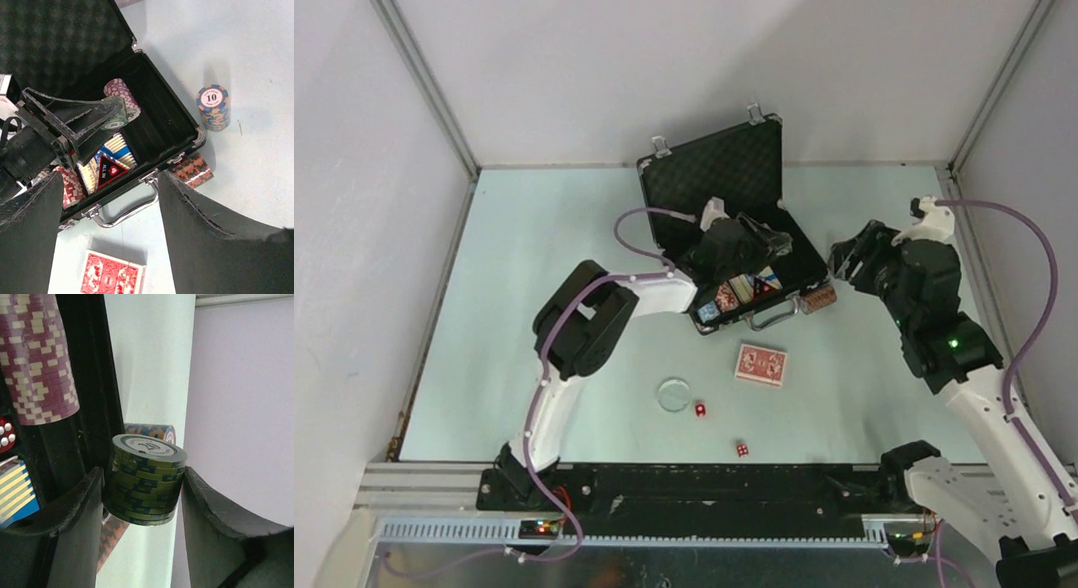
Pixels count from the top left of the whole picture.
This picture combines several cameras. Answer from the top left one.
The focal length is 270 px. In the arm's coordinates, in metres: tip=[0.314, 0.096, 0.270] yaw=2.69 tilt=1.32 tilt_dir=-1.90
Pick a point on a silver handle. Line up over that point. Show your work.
Silver handle: pixel (124, 214)
Spot straight below the gripper: (195, 225)
Gap right in the image ≈ -0.101 m
Gap up in the image ≈ 0.021 m
Image right, in the arm's axes = (cos(yaw), sin(yaw)) = (cos(2.69), sin(2.69)) = (-0.900, 0.436)
Image up, in the arm's axes = (-sin(yaw), cos(yaw)) = (-0.436, -0.900)
Move = gap right × image right + gap up × image up = -0.101 × (-0.900, 0.436) + 0.021 × (-0.436, -0.900) = (0.082, -0.063) m
Target = tip + move = (0.314, 0.096) + (0.082, -0.063) = (0.396, 0.033) m
Distance to move = √(0.082² + (-0.063)²) = 0.103 m
Lined up before the move (within 0.02 m)? 0.103 ≥ 0.02, so no
